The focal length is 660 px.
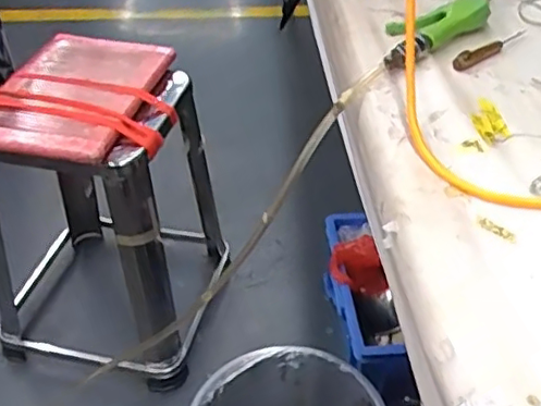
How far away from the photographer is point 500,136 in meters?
0.543

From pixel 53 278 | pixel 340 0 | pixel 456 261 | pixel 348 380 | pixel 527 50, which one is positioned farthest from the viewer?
pixel 53 278

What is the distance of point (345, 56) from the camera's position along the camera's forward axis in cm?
69.9

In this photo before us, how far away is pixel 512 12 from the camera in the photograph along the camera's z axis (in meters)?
0.741

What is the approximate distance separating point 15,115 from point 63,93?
0.096 metres

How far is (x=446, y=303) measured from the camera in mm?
390

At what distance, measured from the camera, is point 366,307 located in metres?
1.192

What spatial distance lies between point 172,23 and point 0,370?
1758 millimetres

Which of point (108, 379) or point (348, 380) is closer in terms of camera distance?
point (348, 380)

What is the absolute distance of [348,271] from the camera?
4.082ft

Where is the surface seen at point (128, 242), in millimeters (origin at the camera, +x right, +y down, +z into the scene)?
(-230, 64, 1077)

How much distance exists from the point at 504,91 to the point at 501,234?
20.0 centimetres

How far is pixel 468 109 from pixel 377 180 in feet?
0.383

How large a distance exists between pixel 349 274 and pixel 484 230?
81.5 cm

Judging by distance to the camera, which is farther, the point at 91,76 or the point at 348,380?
the point at 91,76

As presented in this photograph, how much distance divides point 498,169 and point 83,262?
4.023ft

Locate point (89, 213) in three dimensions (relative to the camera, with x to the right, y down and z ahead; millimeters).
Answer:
(-417, 25, 1533)

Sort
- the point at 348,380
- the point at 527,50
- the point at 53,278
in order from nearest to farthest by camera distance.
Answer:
the point at 527,50 → the point at 348,380 → the point at 53,278

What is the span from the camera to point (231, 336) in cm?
137.9

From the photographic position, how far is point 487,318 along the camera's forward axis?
0.376 m

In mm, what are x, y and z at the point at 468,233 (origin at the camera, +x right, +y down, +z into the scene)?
(133, 20, 438)

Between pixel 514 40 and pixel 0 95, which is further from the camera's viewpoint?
pixel 0 95

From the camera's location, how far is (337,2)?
2.489 ft
